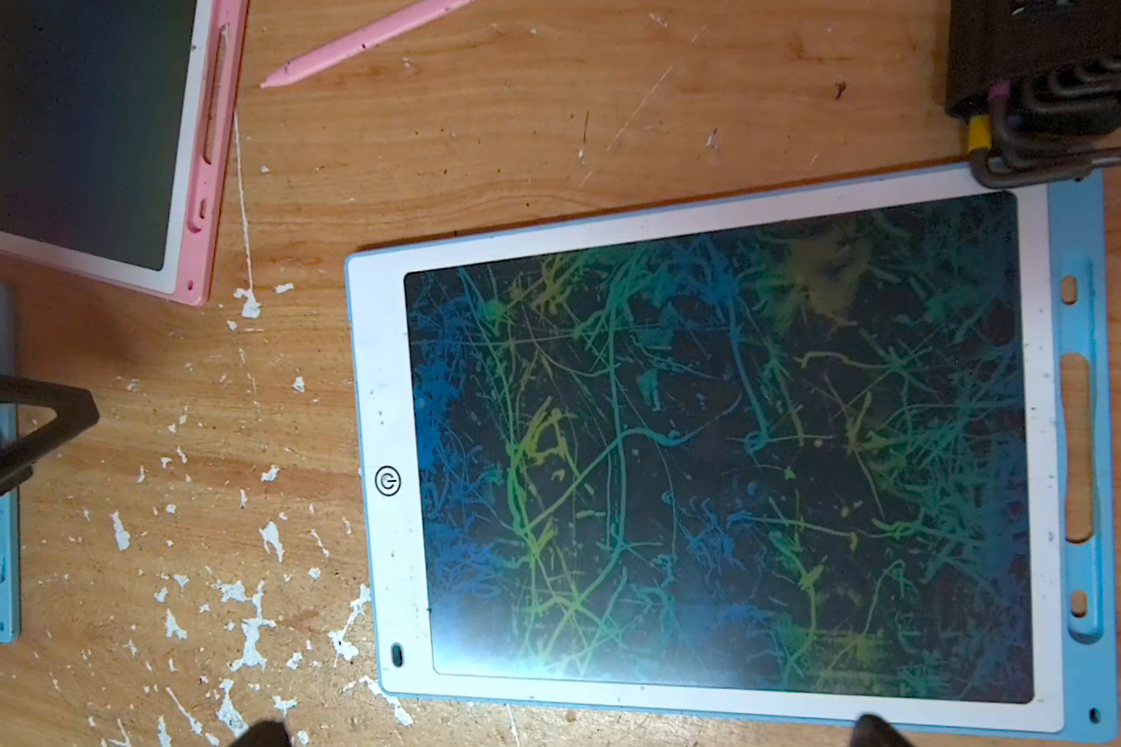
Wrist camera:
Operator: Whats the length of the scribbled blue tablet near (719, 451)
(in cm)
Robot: 28.4
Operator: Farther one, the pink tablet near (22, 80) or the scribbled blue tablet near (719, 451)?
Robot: pink tablet
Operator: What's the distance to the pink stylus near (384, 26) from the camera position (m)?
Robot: 0.256
